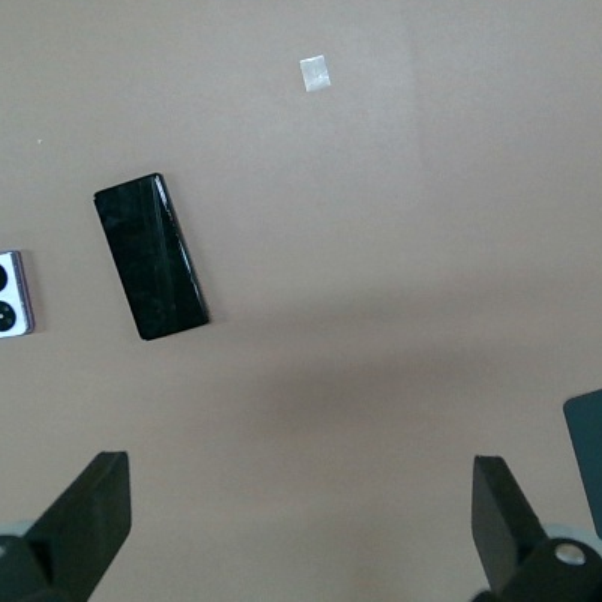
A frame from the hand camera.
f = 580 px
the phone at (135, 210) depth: 568 millimetres
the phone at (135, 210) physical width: 73 millimetres
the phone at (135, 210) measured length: 157 millimetres
